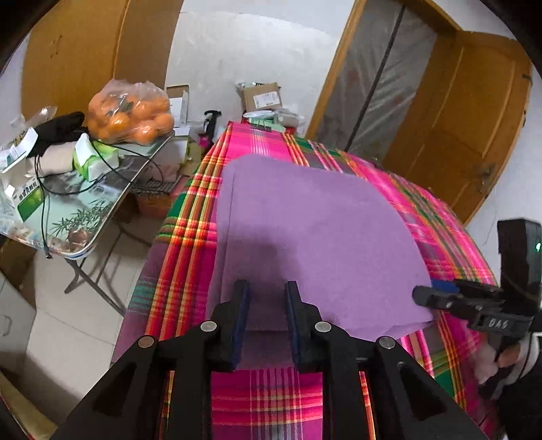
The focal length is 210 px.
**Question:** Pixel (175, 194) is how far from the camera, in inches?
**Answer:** 38.1in

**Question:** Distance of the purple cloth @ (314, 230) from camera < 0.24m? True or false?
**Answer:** True

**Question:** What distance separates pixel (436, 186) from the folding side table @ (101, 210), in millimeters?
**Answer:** 1526mm

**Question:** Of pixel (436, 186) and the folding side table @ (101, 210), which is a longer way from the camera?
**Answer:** Pixel (436, 186)

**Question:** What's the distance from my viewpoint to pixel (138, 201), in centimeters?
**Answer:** 95.7cm

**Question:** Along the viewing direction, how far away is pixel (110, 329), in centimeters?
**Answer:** 59.3cm

